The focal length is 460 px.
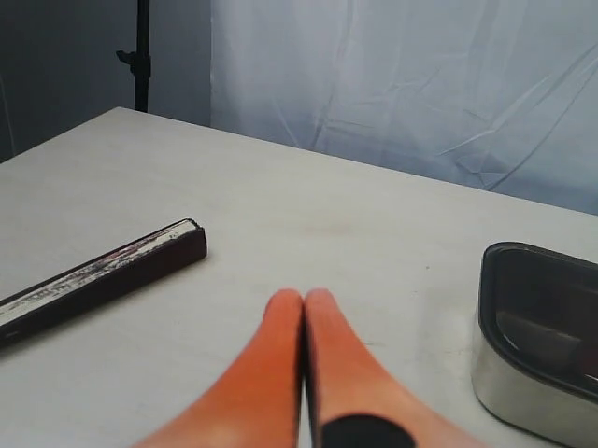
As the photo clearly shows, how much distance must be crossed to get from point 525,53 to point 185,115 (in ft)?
1.839

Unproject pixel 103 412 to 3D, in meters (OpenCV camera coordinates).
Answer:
(-0.125, 0.134, 0.298)

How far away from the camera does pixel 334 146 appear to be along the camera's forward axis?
2.607 feet

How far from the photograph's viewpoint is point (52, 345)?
33.6 centimetres

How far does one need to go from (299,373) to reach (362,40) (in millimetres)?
671

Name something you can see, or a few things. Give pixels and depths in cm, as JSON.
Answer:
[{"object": "lunch box", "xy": [524, 387], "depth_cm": 30.0}, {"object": "long dark flat bar", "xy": [99, 275], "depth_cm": 36.8}]

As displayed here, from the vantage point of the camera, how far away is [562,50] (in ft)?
2.119

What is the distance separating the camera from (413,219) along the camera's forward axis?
0.577m

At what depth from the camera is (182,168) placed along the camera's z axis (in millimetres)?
600

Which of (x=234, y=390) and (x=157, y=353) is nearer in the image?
(x=234, y=390)

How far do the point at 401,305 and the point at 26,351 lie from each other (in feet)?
1.003

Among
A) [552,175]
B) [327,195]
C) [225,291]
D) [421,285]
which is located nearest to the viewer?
[225,291]

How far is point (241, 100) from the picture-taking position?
79.4cm

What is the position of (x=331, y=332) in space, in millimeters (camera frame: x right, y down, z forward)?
(7, 26, 92)

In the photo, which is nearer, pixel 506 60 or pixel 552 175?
pixel 506 60

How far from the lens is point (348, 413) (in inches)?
2.59

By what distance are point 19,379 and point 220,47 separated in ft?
1.918

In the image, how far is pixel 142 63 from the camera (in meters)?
0.780
